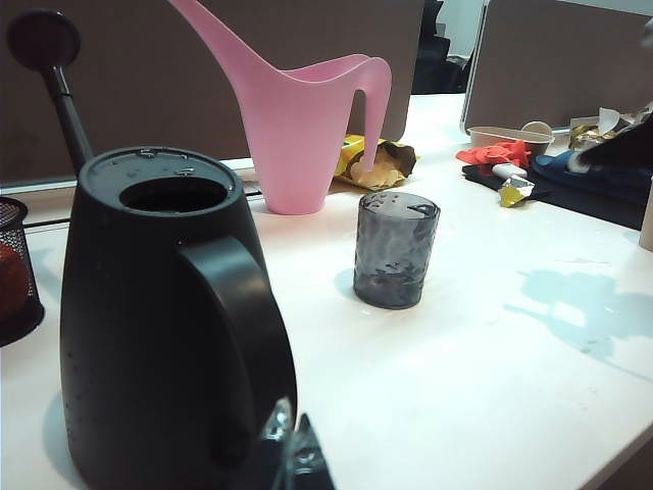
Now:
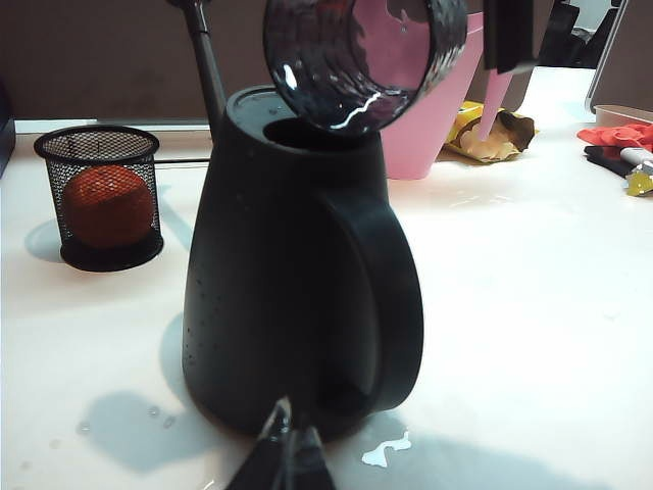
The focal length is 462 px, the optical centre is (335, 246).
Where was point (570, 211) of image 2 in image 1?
[453, 228]
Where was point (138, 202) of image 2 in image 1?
[8, 273]
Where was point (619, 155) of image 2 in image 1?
[492, 171]
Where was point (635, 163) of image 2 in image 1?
[504, 178]
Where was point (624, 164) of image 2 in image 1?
[496, 179]
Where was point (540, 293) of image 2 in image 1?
[428, 309]
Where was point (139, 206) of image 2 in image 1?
[10, 277]
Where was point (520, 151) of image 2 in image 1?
[406, 177]
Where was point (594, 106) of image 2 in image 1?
[467, 129]
